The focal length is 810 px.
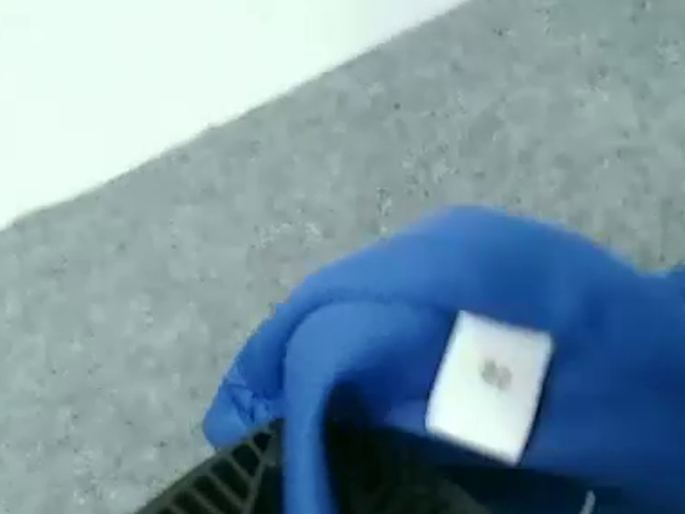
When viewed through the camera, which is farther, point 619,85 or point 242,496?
point 619,85

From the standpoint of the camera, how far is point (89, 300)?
38.4 cm

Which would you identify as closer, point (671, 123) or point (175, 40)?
point (671, 123)

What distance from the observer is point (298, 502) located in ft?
0.376

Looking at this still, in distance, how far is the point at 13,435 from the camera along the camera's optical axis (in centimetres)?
34.9

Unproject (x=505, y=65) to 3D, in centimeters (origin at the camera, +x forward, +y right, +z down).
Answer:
(39.2, 7.8, -9.0)

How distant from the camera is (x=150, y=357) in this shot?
1.151 feet

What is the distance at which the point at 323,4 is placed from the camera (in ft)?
1.363

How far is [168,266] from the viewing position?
382mm

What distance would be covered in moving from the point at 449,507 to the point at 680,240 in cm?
23.2

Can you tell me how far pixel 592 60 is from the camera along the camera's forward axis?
376 millimetres

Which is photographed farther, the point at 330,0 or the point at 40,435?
the point at 330,0

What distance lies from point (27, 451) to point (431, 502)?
28.0 cm

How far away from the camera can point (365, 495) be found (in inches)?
4.36

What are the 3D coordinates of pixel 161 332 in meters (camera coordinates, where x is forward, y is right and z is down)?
(0.358, -0.079, 0.033)

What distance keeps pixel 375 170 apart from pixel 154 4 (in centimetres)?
13.1

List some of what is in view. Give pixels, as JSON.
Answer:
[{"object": "white tag", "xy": [494, 381]}]

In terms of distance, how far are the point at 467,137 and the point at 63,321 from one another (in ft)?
0.671
